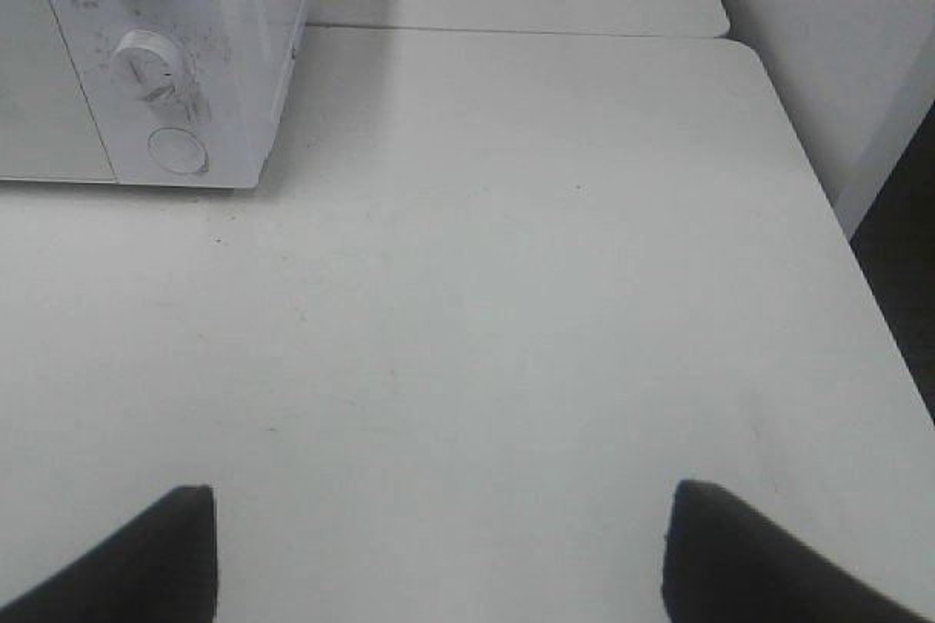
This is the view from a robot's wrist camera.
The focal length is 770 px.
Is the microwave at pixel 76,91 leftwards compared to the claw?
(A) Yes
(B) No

(A)

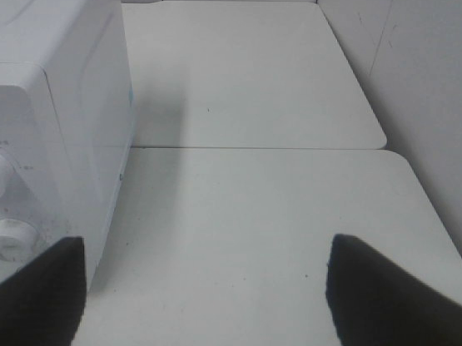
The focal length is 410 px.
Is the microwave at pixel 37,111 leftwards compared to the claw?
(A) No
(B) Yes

(B)

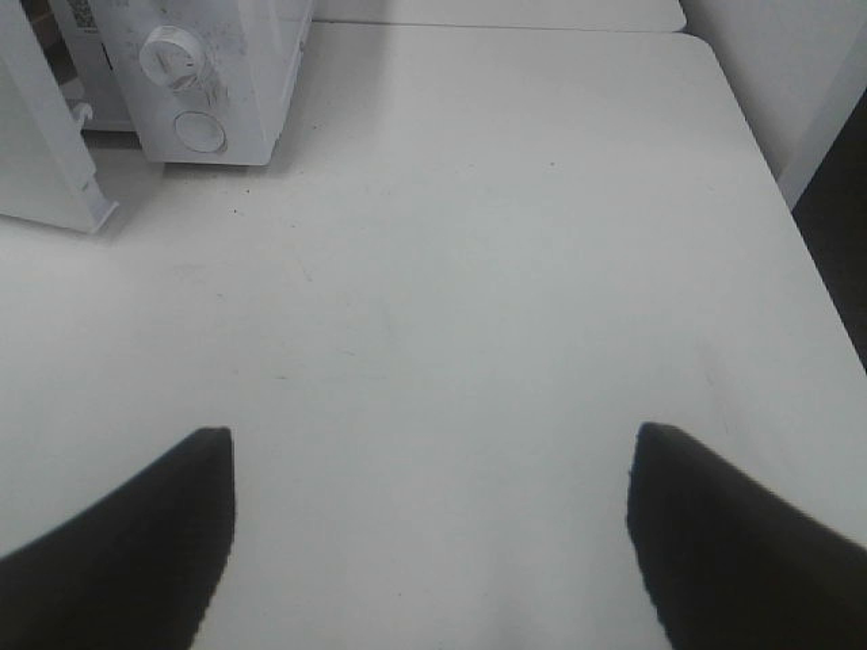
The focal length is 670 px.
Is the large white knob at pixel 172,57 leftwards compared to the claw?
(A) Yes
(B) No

(A)

